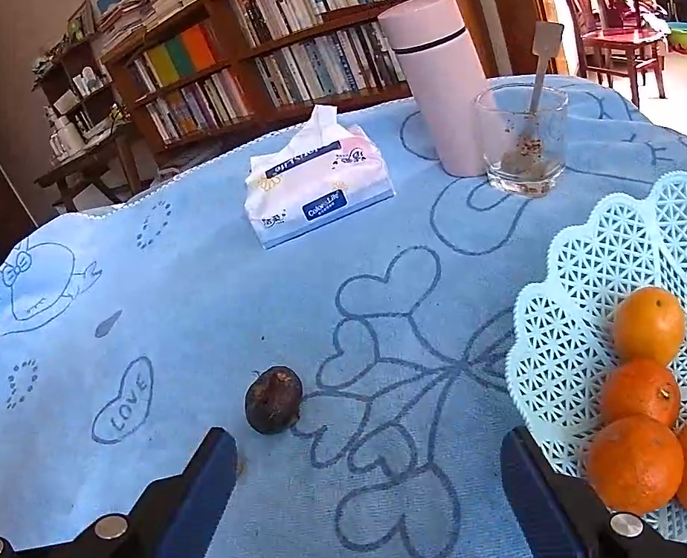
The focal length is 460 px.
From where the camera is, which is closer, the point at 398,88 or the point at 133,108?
the point at 398,88

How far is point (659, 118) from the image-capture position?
1935 millimetres

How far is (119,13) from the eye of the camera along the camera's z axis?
1.53 metres

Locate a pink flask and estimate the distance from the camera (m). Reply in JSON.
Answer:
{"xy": [437, 84], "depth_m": 0.336}

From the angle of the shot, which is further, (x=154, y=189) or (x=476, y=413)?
(x=154, y=189)

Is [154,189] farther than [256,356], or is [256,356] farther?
[154,189]

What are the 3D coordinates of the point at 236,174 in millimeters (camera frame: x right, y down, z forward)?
(-125, -123, 520)

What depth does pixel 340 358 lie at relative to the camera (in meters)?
0.28

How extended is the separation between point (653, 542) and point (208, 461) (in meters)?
0.10

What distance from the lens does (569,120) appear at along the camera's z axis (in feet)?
1.25

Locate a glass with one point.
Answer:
[523, 140]

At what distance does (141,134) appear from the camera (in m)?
2.01

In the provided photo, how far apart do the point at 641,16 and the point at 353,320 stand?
3.17 m

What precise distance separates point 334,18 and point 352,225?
114.2cm

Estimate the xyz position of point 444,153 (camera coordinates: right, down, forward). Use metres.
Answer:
(0.087, -0.112, 0.387)

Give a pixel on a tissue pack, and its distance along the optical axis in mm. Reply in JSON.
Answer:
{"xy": [314, 188], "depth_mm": 382}

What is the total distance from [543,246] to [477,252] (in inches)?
1.80

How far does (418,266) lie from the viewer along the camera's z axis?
31.1 centimetres

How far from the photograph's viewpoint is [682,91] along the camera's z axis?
212.0 centimetres

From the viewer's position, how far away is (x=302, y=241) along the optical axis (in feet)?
1.28
